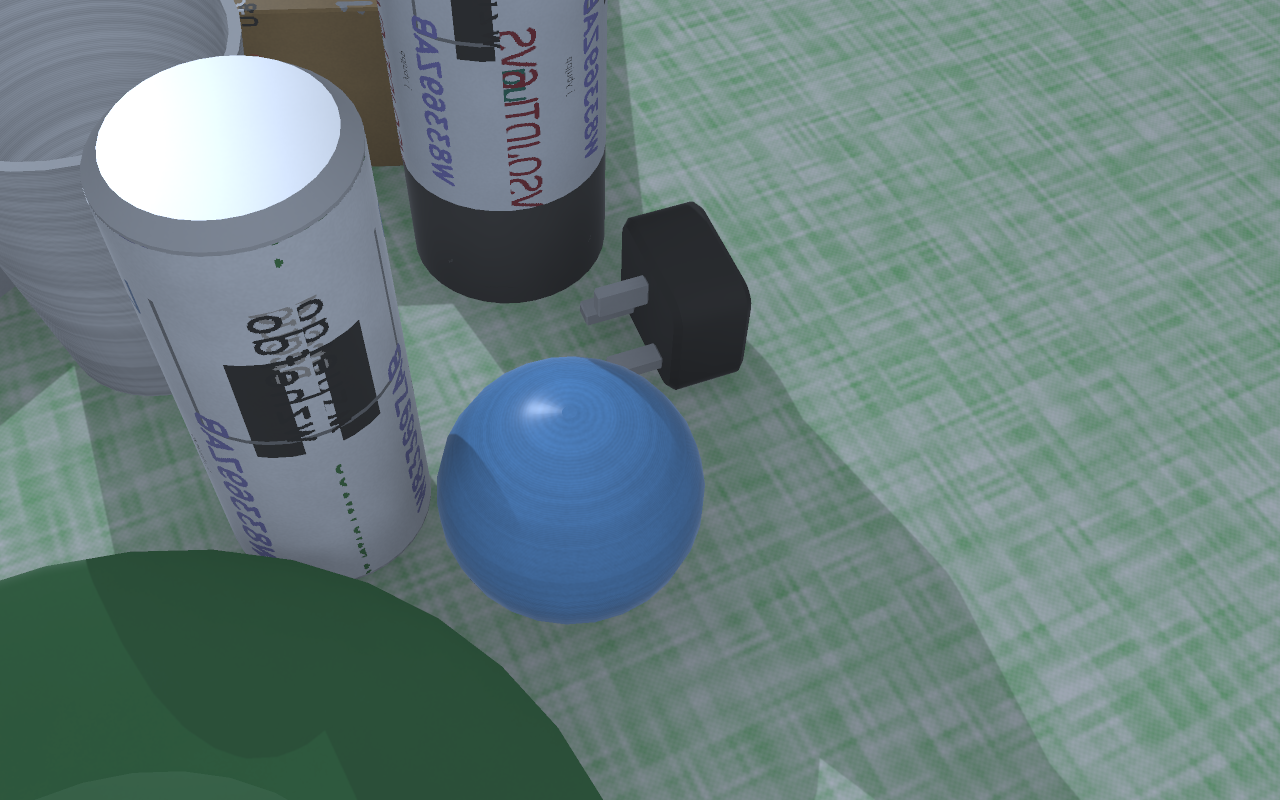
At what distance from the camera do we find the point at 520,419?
295 mm

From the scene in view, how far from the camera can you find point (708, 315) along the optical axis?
353mm

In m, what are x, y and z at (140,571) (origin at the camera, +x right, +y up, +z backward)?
(-0.121, -0.042, -0.316)

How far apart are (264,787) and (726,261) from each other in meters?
0.179

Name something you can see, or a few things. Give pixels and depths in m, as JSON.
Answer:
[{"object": "ball", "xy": [570, 490], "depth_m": 0.288}, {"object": "can", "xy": [268, 302], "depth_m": 0.247}]

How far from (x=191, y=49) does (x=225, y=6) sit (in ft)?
0.110

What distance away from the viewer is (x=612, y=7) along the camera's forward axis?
48.2cm

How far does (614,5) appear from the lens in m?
0.483

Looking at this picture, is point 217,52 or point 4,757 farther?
point 217,52

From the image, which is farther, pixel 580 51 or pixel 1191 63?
pixel 1191 63

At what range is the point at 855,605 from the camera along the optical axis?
34.1cm

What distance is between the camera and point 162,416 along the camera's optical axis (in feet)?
1.211

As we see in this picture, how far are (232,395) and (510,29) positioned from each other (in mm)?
113

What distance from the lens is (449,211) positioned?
1.214 ft

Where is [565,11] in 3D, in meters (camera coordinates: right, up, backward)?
(-0.018, 0.095, -0.320)

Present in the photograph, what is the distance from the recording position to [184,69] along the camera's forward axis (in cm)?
25.6

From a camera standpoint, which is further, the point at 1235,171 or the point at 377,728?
the point at 1235,171

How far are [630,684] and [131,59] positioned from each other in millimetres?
215
